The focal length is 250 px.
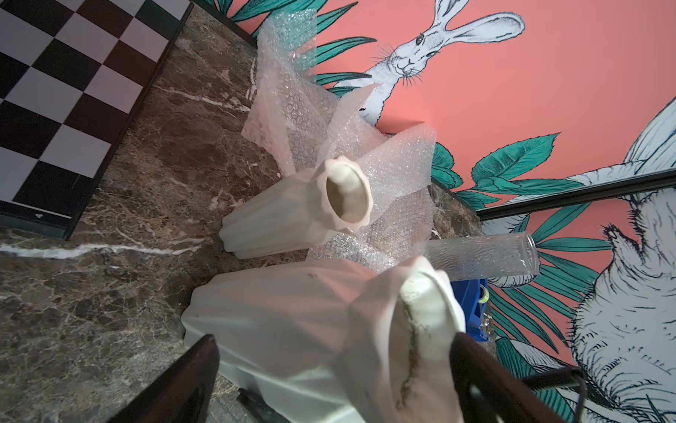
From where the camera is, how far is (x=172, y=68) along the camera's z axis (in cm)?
28.4

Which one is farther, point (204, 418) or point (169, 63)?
point (169, 63)

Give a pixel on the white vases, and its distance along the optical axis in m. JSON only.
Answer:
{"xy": [287, 214], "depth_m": 0.188}

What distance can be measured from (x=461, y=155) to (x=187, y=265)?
24.38 inches

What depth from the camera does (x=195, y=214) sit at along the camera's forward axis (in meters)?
0.273

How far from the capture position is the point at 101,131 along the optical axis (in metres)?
0.209

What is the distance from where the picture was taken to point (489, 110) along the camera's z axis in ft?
1.650

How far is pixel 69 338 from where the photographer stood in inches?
7.68

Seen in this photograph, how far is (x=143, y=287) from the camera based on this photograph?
0.231m

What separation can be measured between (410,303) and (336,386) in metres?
0.054

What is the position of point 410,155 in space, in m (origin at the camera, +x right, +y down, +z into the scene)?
(0.136, -0.100, 0.473)

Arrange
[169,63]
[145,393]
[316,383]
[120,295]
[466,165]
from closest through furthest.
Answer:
[145,393], [316,383], [120,295], [169,63], [466,165]

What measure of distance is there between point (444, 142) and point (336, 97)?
0.285 m

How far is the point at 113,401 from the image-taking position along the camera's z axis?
0.205 meters

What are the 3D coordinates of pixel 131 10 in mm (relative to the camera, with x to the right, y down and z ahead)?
(-207, -189, 241)

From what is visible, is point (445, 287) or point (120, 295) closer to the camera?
point (445, 287)

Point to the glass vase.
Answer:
[482,255]

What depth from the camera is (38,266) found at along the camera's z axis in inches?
7.50

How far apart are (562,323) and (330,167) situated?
0.875 m
